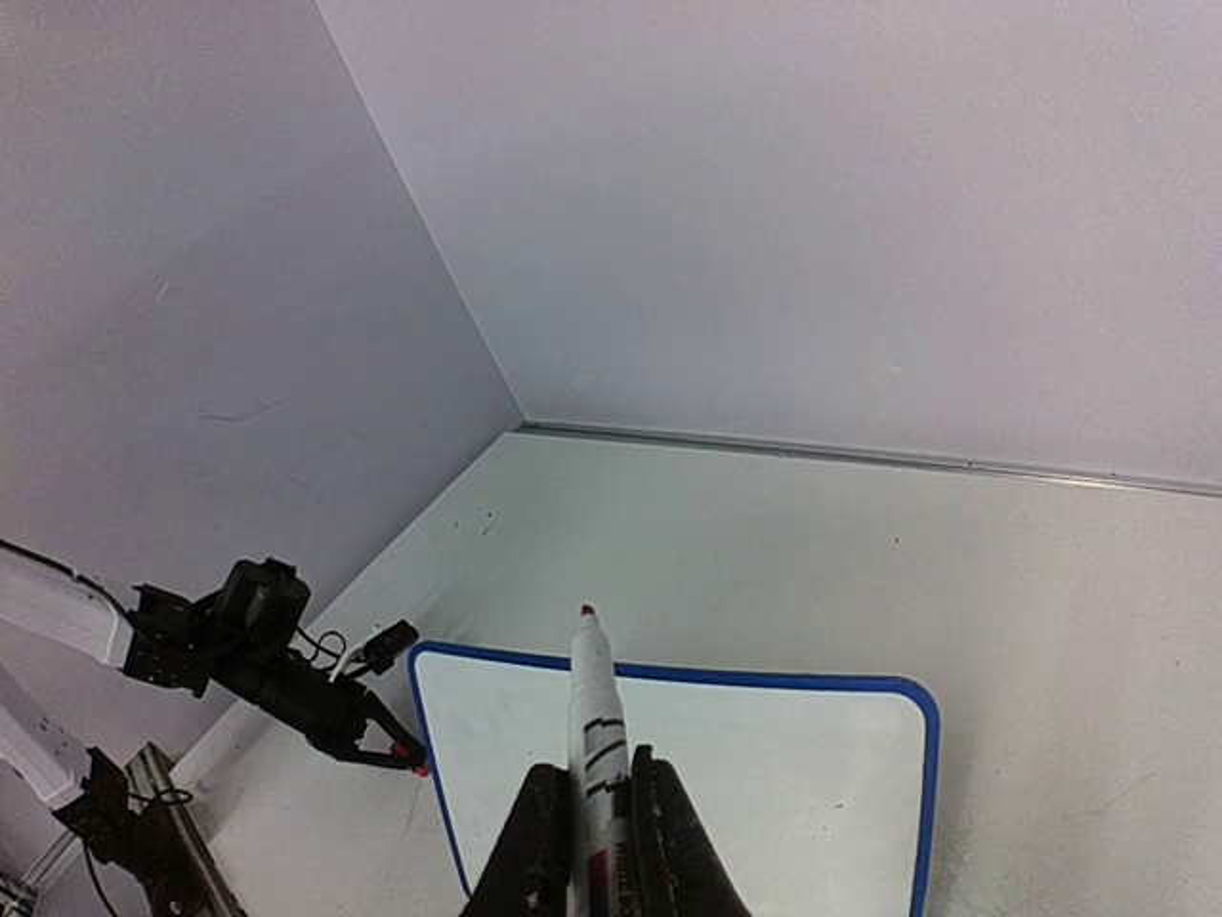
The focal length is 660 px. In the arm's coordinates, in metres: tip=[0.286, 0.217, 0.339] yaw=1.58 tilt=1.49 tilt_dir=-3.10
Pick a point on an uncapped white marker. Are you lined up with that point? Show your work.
Uncapped white marker: at (594, 736)
Where the gripper would land if lowered vertically: (612, 789)
Error right in the image ≈ -0.001 m
Error up in the image ≈ 0.007 m
Image right, in the arm's axes = (cos(yaw), sin(yaw)) = (cos(1.58), sin(1.58)) = (-0.009, 1.000)
Image up, in the arm's axes = (-sin(yaw), cos(yaw)) = (-1.000, -0.009)
Move = error right × image right + error up × image up = -0.001 × (-0.009, 1.000) + 0.007 × (-1.000, -0.009) = (-0.007, -0.001) m
New position = tip + move = (0.286, 0.217) + (-0.007, -0.001) = (0.279, 0.216) m
Distance to move = √((-0.007)² + (-0.001)²) = 0.007 m
Lined up (within 0.02 m)? 0.007 < 0.02, so yes
